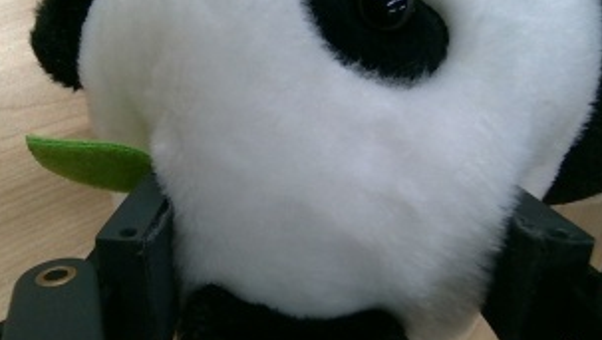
- what depth is point (267, 267) at
Give it in cm. No need to be exact.
= 8
- Tell me how far into the scene point (197, 289) sits, measured from the camera. Give it in cm. No need to be exact.
= 8
- Checking: how far is point (555, 62) from my camera right now (cm)? No need to be exact.
= 8
- depth from camera for point (450, 269)
Give it in cm. No need to be exact.
= 7
- From where this photo was taken, how far away is point (483, 26) (cm)? No need to be exact.
= 8
- what depth is point (112, 271) at
Give it in cm. No need to be exact.
= 7
- Tell me the distance from the viewpoint to point (497, 225). Give it in cm. No need to be exact.
= 7
